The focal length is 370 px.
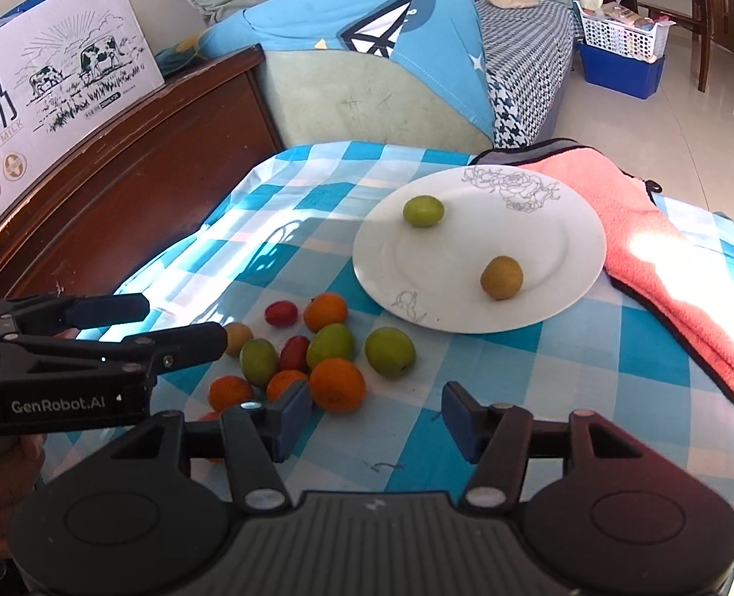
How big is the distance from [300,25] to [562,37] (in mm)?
1120

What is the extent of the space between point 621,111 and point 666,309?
4.587 feet

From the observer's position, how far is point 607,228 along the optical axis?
249 mm

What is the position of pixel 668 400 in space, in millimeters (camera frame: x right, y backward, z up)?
(185, -169, -63)

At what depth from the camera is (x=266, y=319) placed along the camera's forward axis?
284mm

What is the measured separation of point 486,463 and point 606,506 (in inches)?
1.02

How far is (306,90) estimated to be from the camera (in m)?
0.456

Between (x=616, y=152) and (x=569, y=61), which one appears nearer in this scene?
(x=616, y=152)

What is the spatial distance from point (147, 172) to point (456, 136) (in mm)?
367

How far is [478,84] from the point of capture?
0.356 meters

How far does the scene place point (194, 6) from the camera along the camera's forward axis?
1.745 feet

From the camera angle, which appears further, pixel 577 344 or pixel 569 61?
pixel 569 61

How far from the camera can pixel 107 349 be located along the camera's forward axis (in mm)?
114

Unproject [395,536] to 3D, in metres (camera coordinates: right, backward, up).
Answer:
(0.004, -0.047, -0.035)

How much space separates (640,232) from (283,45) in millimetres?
469

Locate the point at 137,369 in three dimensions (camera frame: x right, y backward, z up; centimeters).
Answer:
(-8.0, -11.1, -2.5)

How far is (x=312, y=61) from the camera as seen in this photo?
414 mm

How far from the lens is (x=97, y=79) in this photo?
0.986ft

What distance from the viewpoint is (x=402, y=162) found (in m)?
0.428

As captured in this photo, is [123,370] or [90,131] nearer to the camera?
[123,370]

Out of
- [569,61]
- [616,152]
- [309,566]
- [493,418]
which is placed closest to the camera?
[309,566]

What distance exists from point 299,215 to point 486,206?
197mm

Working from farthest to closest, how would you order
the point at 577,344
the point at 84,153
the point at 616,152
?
the point at 616,152
the point at 84,153
the point at 577,344
